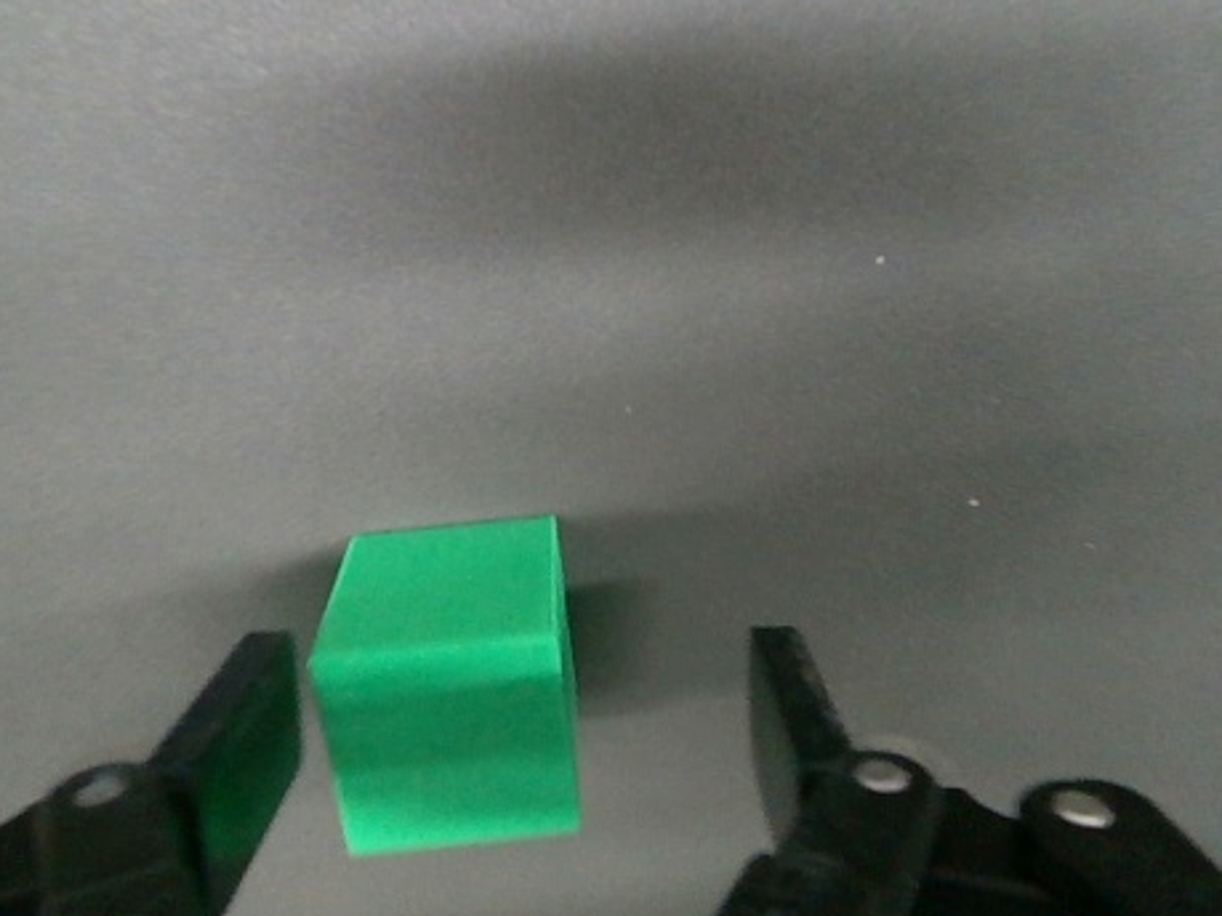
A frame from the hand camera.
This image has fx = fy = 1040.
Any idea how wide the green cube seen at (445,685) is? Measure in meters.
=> Probably around 0.035 m.
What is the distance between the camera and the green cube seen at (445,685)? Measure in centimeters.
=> About 13.9 cm from the camera.
